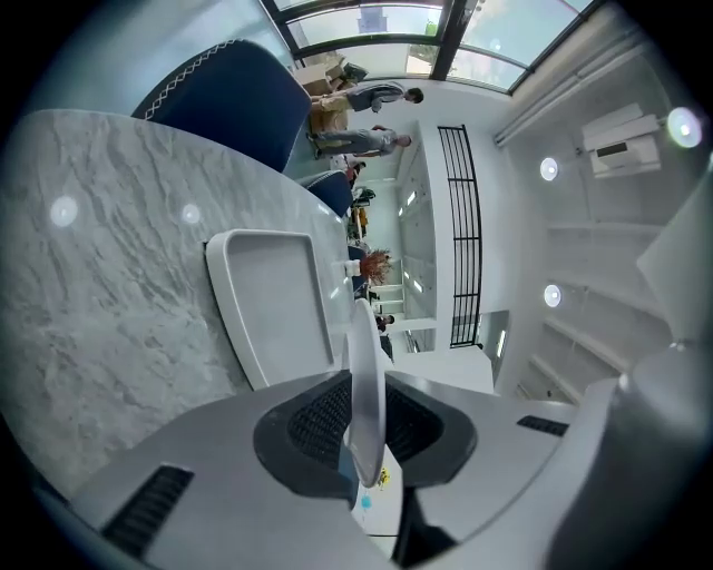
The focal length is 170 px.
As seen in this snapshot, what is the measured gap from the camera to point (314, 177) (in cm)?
53.5

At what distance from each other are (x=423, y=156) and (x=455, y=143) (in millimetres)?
909

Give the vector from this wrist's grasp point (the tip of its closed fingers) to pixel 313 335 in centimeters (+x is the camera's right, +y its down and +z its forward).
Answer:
(-11.5, 6.1, 26.4)

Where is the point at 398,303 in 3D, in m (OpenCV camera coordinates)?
(1.421, 0.627, 6.108)

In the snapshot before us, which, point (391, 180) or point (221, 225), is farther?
point (391, 180)

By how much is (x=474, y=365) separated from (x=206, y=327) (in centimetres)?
465.5

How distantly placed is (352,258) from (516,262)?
4.715 metres

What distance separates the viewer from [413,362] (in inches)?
150.02

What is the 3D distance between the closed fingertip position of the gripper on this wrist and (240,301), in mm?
170

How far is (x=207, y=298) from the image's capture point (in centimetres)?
14.2

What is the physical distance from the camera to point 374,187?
19.163 ft

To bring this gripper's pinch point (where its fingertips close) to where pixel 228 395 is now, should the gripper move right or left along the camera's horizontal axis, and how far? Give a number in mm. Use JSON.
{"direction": "left", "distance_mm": 158}

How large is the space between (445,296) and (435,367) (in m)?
1.743

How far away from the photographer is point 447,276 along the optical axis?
12.616ft

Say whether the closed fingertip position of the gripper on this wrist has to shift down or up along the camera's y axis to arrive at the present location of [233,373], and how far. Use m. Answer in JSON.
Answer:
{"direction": "down", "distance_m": 0.050}

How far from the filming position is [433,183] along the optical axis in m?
3.425

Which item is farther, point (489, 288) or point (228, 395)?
point (489, 288)

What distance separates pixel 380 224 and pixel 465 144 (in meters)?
3.803

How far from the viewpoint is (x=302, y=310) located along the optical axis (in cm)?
33.9

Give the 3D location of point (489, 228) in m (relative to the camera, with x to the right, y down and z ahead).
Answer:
(3.199, -1.427, 3.436)

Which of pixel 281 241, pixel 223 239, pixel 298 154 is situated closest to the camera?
pixel 223 239

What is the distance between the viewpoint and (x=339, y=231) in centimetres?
80.2

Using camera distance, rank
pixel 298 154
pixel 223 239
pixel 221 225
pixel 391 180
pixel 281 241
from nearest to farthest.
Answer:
pixel 223 239 → pixel 221 225 → pixel 281 241 → pixel 298 154 → pixel 391 180

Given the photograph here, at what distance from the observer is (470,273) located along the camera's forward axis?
378.1cm

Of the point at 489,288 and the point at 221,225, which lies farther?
the point at 489,288

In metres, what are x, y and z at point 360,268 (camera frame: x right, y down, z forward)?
(0.003, -0.091, 0.864)

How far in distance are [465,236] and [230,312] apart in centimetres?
456.4
